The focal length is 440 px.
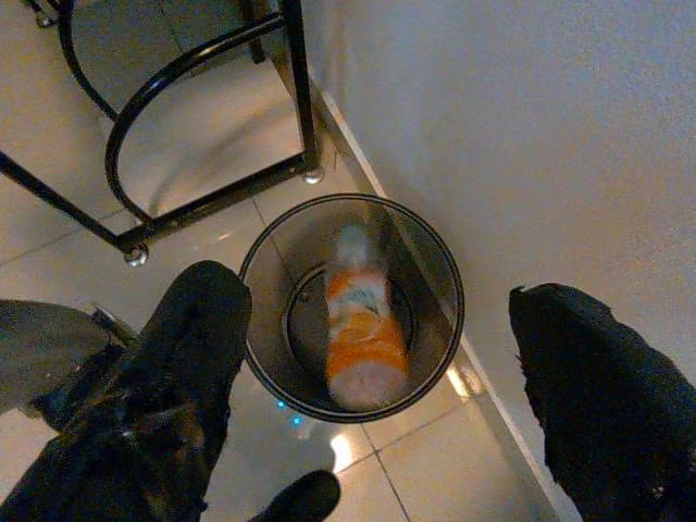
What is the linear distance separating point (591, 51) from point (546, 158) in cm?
8.5

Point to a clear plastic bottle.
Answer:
[360, 326]

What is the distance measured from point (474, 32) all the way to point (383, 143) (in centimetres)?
28.7

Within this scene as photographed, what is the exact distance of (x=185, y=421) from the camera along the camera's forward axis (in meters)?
0.067

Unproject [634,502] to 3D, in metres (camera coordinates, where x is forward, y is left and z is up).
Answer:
(0.063, -0.040, -0.035)

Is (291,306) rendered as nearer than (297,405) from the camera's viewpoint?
No

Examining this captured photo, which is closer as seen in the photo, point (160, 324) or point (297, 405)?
point (160, 324)

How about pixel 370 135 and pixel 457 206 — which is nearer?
pixel 457 206

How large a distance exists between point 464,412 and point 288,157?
51.8cm

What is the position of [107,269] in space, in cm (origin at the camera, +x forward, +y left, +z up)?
(75.8, 41.7, -2.2)

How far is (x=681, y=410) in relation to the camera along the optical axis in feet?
0.198

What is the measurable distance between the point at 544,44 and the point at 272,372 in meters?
0.433

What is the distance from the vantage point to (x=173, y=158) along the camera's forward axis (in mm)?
775

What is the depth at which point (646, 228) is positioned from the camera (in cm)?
25.5

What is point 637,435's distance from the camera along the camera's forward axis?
6.3 centimetres

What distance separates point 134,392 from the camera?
62mm

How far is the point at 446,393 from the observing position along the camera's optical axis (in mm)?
702

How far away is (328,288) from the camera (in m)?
0.575
